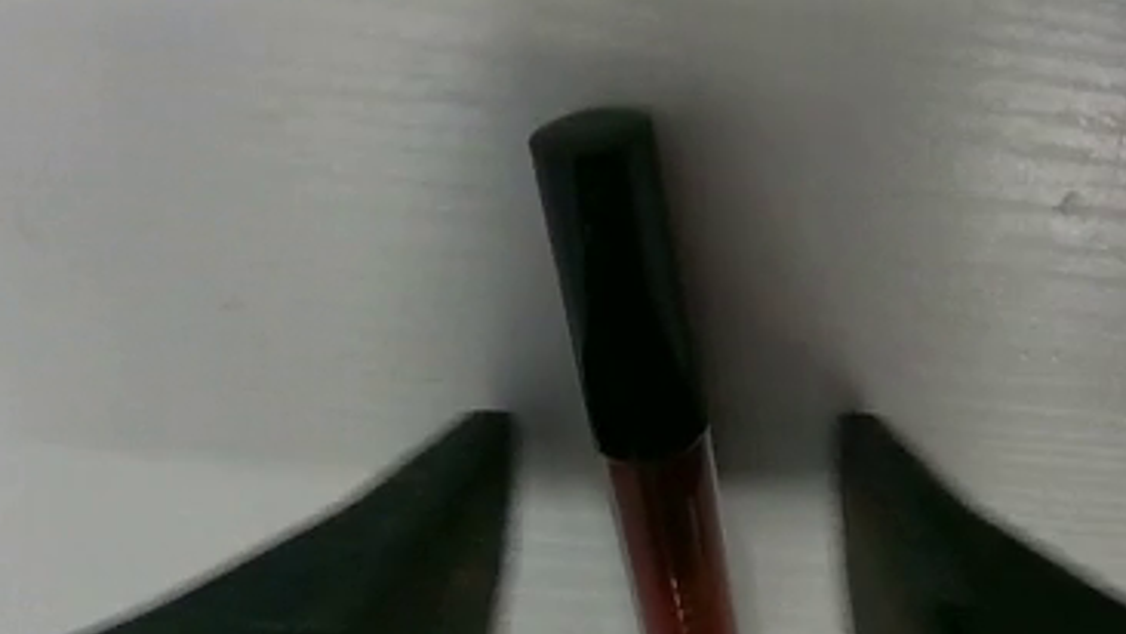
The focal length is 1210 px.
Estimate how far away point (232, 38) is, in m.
0.131
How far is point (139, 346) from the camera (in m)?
0.150
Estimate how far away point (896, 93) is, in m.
0.128
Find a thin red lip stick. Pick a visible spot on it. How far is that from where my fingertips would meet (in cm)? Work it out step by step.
Where the fingertips would meet: pixel (668, 441), depth ≈ 14.9 cm
Thin red lip stick: pixel (595, 155), depth ≈ 12.3 cm
Forward = object depth - fingertip depth = 12.3 - 14.9 = -2.6 cm
Right of the fingertips ≈ -0.7 cm
Down from the fingertips ≈ -3.2 cm
Straight-line distance = sqrt(forward^2 + right^2 + down^2) = sqrt((-2.6)^2 + (-0.7)^2 + (-3.2)^2) = 4.2 cm
